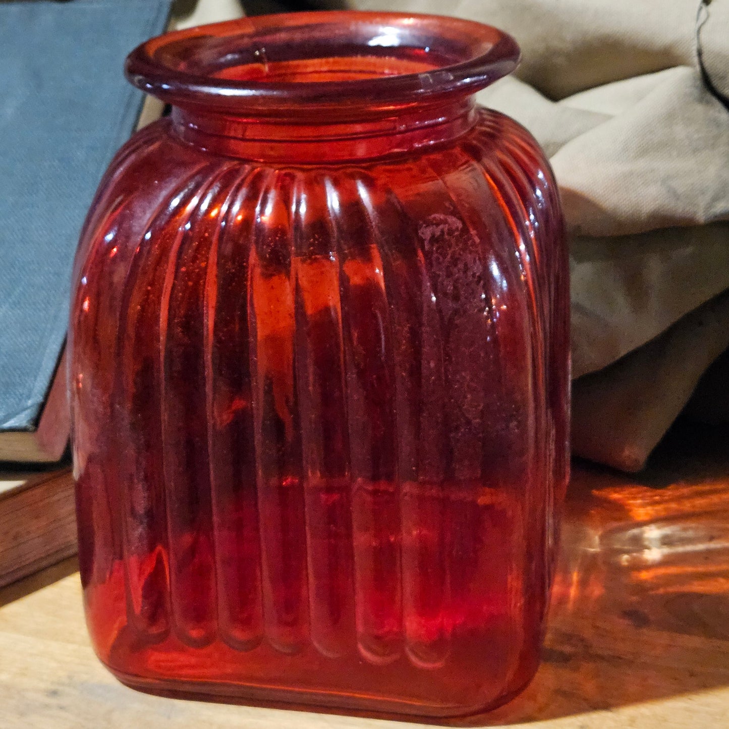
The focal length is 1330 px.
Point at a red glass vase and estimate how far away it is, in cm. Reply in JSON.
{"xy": [324, 370], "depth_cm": 36.1}
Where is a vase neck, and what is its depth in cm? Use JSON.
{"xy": [324, 134], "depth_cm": 35.3}
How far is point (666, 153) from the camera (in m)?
0.467
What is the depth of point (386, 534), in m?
0.371
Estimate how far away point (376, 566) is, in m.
0.374
